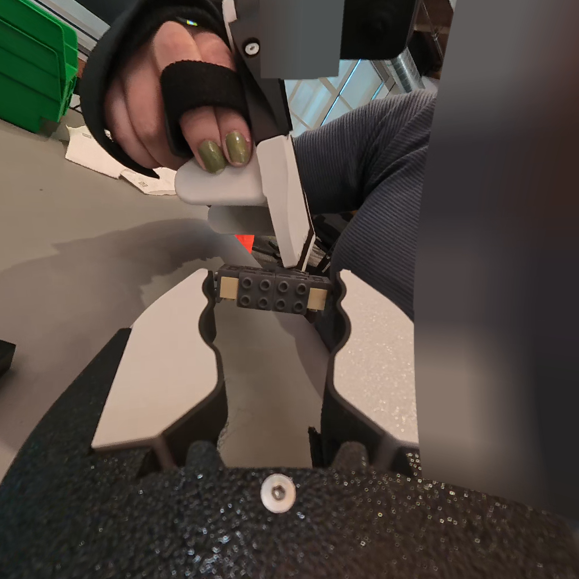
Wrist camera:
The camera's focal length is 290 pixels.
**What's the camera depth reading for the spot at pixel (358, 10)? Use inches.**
About 6.3 inches

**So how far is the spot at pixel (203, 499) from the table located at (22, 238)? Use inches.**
About 9.8 inches

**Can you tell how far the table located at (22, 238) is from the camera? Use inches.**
About 7.9 inches

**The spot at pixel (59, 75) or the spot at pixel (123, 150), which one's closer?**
The spot at pixel (123, 150)

